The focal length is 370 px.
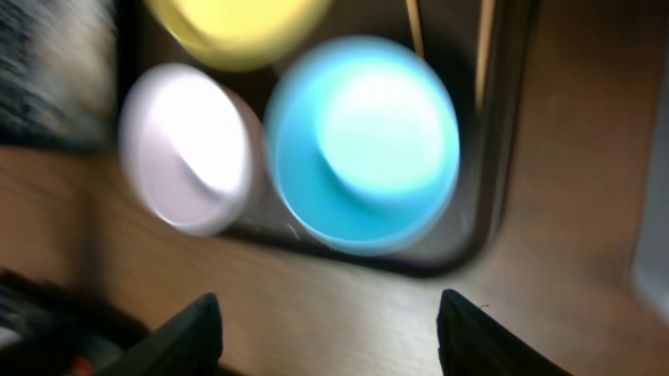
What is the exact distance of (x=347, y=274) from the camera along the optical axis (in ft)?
0.927

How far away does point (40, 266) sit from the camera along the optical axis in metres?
0.448

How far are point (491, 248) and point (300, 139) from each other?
146mm

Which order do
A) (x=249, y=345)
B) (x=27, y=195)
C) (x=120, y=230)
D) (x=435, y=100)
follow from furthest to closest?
1. (x=27, y=195)
2. (x=120, y=230)
3. (x=249, y=345)
4. (x=435, y=100)

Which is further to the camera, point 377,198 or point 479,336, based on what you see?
point 377,198

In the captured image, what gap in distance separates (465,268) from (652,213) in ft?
0.341

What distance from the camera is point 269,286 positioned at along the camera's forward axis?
12.34 inches

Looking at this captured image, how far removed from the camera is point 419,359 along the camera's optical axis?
0.881 ft

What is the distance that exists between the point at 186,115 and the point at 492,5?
0.789 ft

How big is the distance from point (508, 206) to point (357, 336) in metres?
0.148

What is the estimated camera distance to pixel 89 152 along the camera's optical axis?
380 mm

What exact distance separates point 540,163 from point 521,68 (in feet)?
0.190

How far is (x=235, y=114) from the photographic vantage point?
0.267 metres

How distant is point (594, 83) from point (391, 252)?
0.520ft

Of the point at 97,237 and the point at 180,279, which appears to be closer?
the point at 180,279

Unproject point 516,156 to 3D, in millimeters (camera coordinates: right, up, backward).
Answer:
(112, 19, -230)

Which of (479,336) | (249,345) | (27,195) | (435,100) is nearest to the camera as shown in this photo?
(479,336)

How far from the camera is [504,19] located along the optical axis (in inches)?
8.73

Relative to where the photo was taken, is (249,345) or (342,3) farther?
(249,345)

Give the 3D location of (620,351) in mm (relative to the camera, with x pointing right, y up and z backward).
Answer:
(168, -96, -221)

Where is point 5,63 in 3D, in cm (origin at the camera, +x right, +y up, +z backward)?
(-39.3, 14.9, -42.5)

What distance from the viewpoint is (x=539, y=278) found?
23.3 centimetres

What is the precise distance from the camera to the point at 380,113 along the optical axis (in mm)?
252
